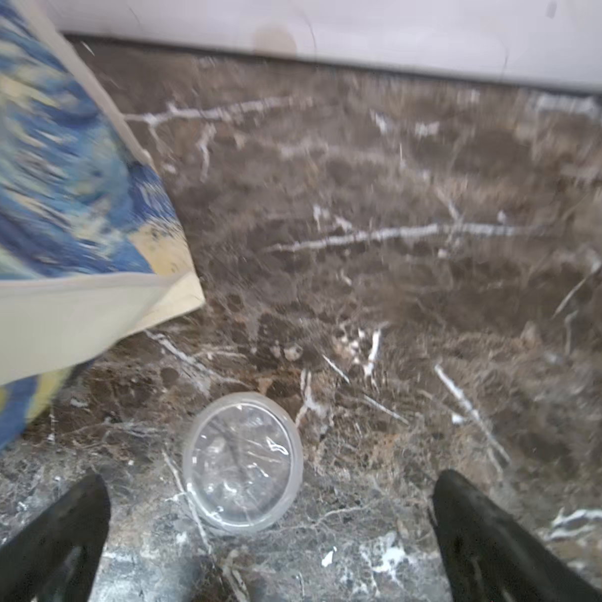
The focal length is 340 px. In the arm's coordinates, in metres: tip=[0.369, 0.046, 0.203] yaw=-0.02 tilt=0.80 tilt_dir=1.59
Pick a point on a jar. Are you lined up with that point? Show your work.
Jar: at (242, 464)
Where the gripper would land if lowered vertically: (277, 455)
Offset right in the picture ~ -0.023 m
Offset up in the picture ~ -0.004 m
Picture right, in the arm's axes = (cos(yaw), sin(yaw)) = (cos(-0.02), sin(-0.02)) = (1.000, -0.020)
Picture up, in the arm's axes = (-sin(yaw), cos(yaw)) = (0.020, 1.000)
Move = offset right * picture right + offset up * picture up = -0.023 * (1.000, -0.020) + (-0.004) * (0.020, 1.000) = (-0.023, -0.004) m
Target = tip + move = (0.369, 0.046) + (-0.023, -0.004) = (0.346, 0.042) m
Distance to move = sqrt((-0.023)**2 + (-0.004)**2) = 0.023 m
Lined up (within 0.02 m)? 0.023 >= 0.02, so no
